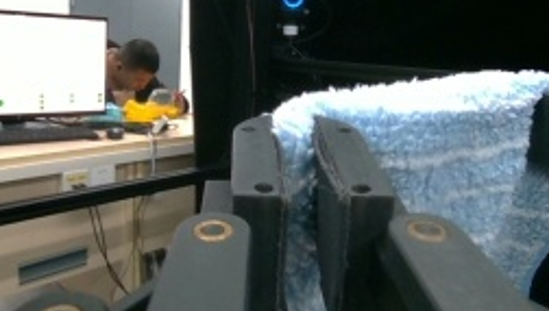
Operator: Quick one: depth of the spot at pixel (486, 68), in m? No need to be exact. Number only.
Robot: 1.09
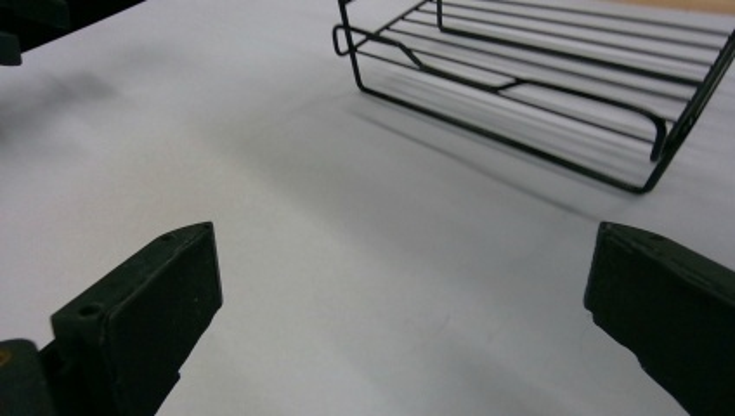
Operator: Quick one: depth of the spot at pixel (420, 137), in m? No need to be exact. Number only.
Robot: 0.24
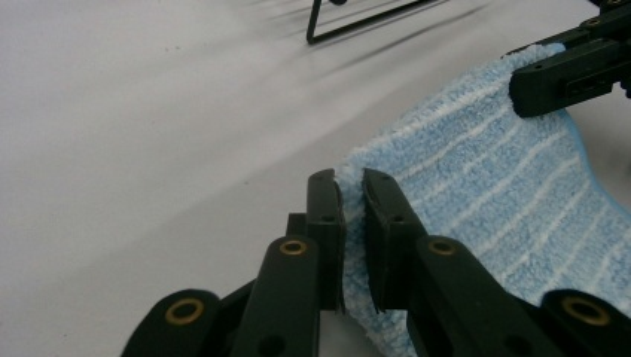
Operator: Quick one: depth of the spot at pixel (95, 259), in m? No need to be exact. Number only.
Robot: 0.11
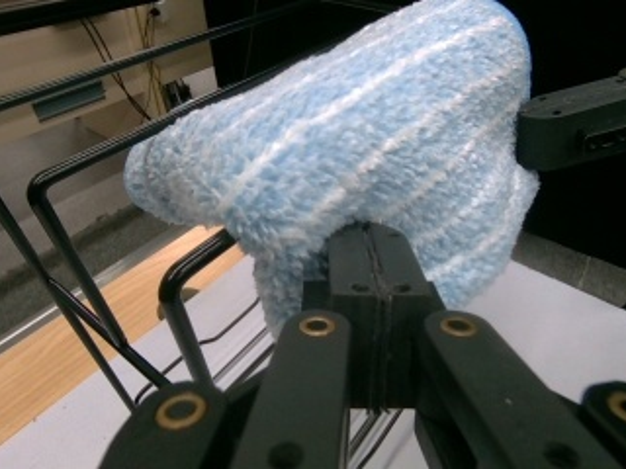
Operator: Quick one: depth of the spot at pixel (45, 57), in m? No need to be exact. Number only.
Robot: 1.17
